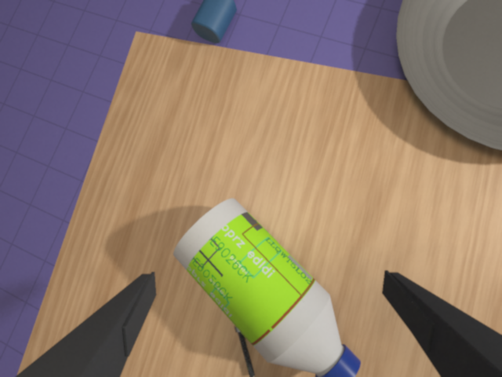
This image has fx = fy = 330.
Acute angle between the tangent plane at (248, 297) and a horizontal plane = 9 deg
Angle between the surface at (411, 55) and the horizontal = 32 deg
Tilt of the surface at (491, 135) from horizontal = 32 deg
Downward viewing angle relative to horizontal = 77 deg
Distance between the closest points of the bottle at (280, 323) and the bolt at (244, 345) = 0.013m
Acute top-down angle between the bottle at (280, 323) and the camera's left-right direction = 45 deg
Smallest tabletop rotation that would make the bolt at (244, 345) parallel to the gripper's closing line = 73 deg
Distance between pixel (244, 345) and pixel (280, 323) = 0.073m
